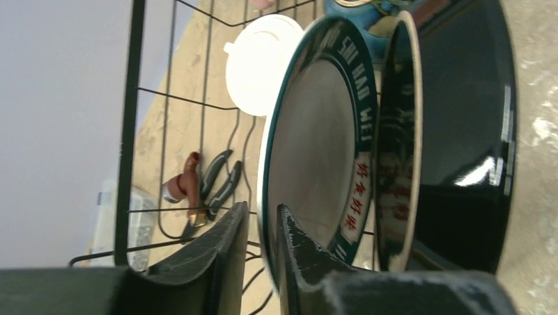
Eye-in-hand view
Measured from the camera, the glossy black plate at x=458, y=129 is 10.5cm away.
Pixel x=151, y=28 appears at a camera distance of 49.9cm.
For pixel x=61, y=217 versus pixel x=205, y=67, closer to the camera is pixel x=205, y=67.
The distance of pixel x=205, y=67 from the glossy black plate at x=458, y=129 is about 43.7cm.
